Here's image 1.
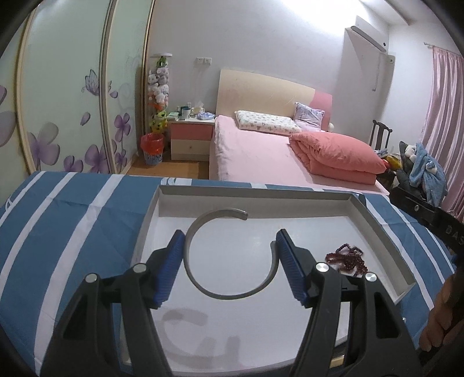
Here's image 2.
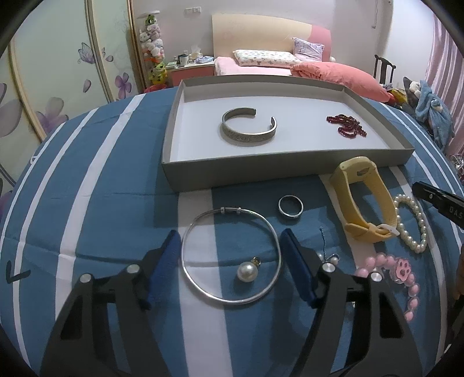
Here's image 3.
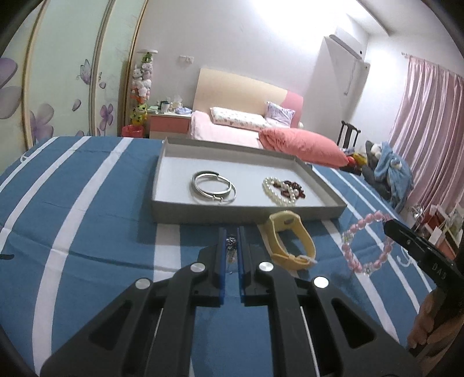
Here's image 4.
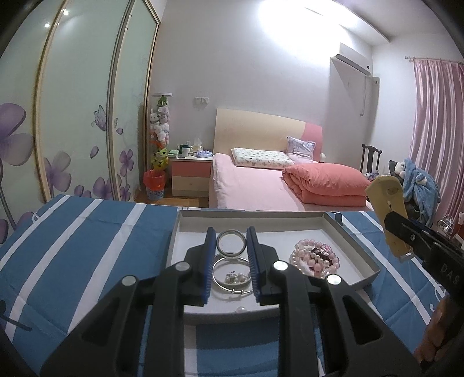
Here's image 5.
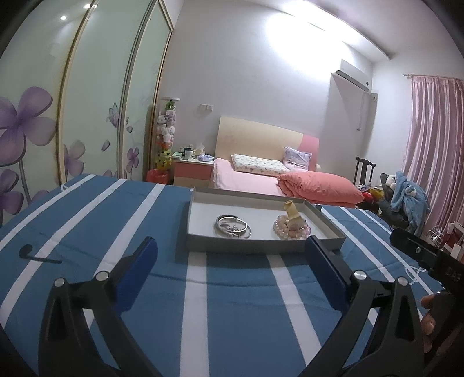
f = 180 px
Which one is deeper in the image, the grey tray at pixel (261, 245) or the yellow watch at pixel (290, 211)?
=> The yellow watch.
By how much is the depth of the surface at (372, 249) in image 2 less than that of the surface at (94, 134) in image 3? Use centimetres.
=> 103.5 cm.
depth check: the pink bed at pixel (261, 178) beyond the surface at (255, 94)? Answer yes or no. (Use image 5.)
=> No.
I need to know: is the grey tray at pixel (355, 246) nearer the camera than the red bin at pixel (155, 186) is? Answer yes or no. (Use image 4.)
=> Yes.
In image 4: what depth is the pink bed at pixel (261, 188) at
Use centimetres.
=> 136.9 cm.
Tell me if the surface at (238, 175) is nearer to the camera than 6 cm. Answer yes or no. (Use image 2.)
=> No.
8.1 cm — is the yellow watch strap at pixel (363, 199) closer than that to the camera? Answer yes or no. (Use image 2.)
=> No.
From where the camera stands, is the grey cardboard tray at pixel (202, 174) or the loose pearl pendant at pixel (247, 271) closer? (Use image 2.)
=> The loose pearl pendant.
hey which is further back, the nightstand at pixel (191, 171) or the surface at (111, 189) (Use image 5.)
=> The nightstand at pixel (191, 171).
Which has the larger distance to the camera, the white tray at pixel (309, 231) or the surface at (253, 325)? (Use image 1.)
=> The white tray at pixel (309, 231).
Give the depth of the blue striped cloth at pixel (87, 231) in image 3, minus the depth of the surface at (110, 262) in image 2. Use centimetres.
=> 4.6 cm.
